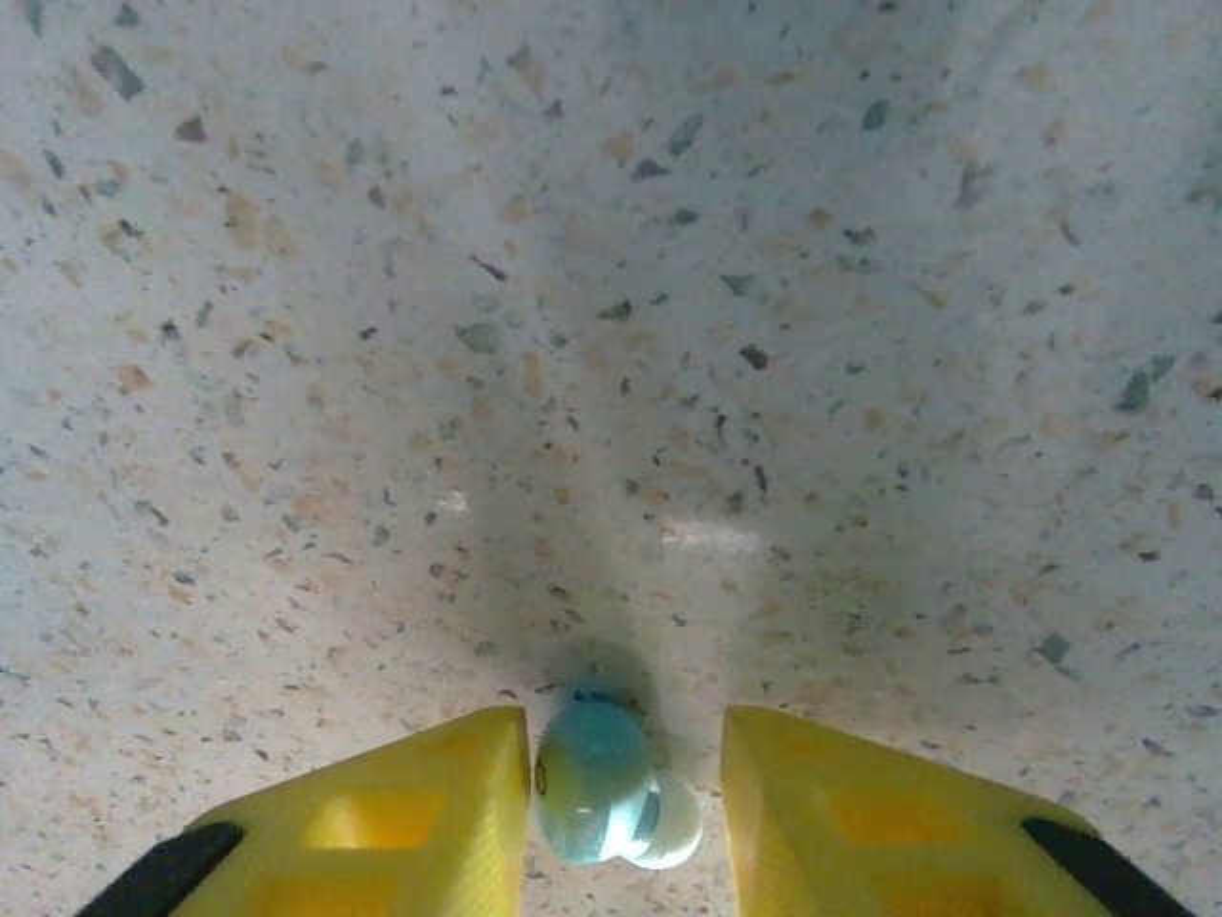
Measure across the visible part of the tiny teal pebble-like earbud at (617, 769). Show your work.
Physical size ≈ 1.8 cm
Opposite edges: (617, 705), (617, 854)
Apparent size = 854 - 705 = 149 px
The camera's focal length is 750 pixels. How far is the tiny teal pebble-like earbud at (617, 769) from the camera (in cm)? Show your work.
Distance from the camera = focal length × physical size / apparent size = 750 × 1.8 / 149 = 9.1 cm
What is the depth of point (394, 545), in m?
0.091
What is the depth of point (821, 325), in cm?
6.9
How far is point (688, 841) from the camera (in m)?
0.101
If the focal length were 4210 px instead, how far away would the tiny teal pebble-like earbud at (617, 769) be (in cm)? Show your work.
Distance from the camera = focal length × physical size / apparent size = 4210 × 1.8 / 149 = 50.9 cm
